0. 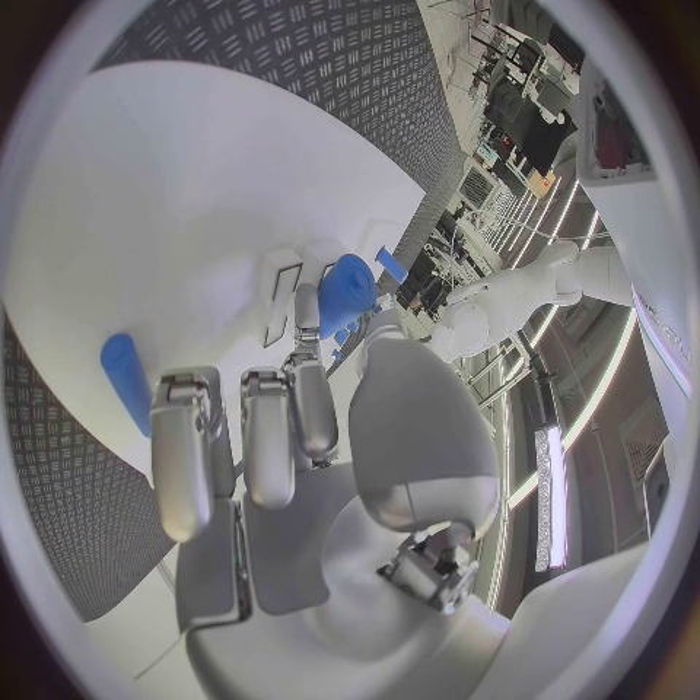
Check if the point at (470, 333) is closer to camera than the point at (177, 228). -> No.
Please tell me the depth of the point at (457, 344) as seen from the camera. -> Roughly 31.9 centimeters.
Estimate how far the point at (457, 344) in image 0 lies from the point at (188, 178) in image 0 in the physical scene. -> Estimated: 37.9 centimeters.
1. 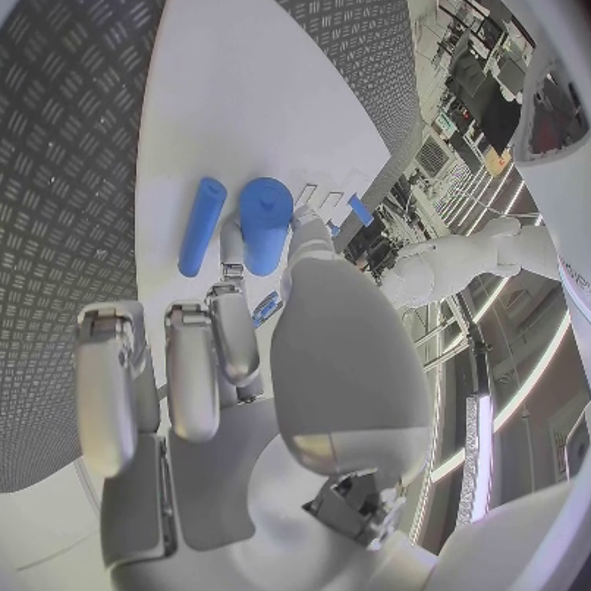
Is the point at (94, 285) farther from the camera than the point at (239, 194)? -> No.
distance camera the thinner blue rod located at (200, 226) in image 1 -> 8.8 centimeters from the camera.
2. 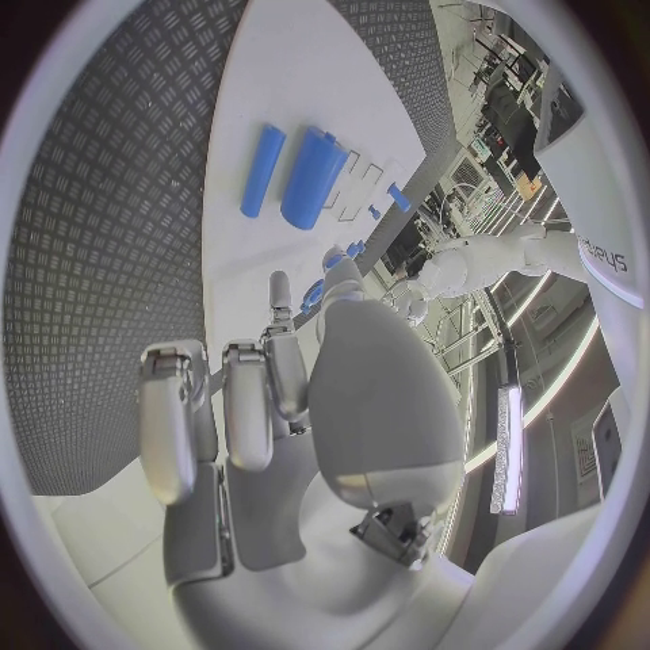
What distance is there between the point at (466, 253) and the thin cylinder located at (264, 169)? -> Just about 46.7 centimeters.
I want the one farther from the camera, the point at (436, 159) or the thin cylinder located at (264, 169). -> The point at (436, 159) is the farther one.
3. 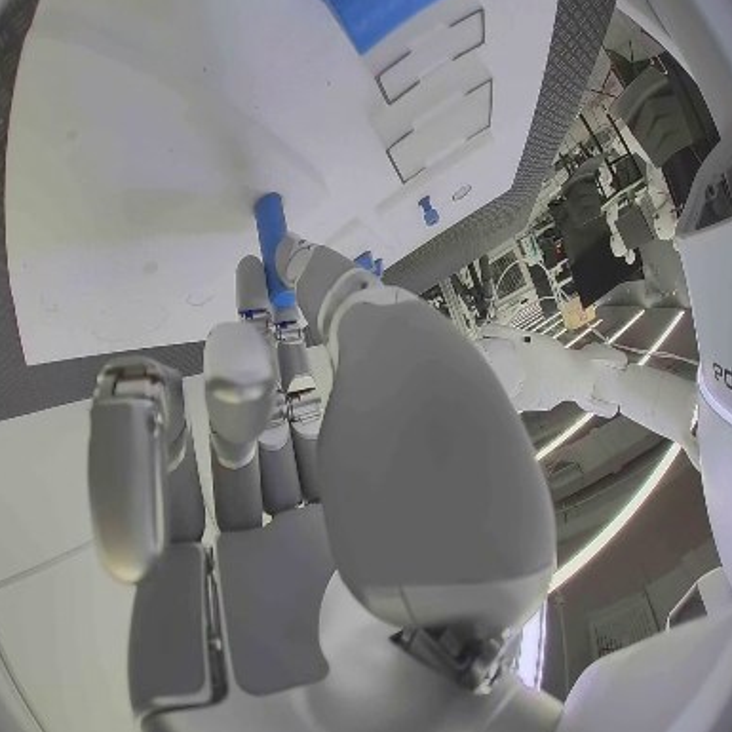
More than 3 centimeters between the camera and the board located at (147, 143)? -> Yes.
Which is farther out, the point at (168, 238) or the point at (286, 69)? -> The point at (168, 238) is deeper.
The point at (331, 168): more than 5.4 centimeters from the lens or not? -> Yes.
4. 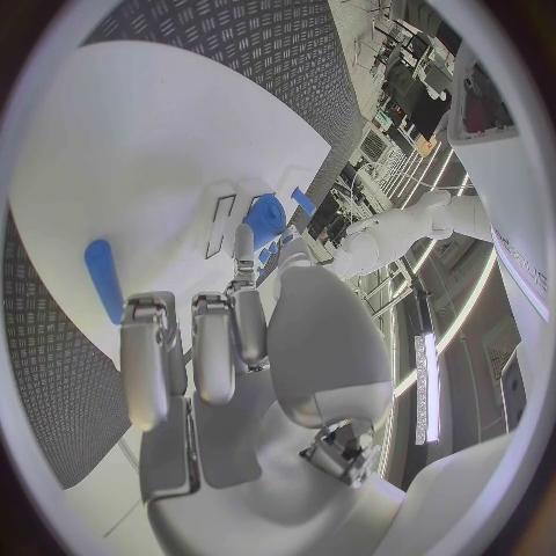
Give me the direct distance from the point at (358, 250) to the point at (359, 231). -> Close to 4.3 centimeters.
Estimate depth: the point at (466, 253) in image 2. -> Maybe 34.3 centimeters.
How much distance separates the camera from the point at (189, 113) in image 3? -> Depth: 6.0 centimeters.
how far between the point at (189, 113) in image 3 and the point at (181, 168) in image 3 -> approx 2.4 centimeters
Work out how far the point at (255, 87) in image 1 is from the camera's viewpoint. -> 6.9 centimeters, roughly.
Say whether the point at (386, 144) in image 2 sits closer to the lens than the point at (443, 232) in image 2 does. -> Yes.
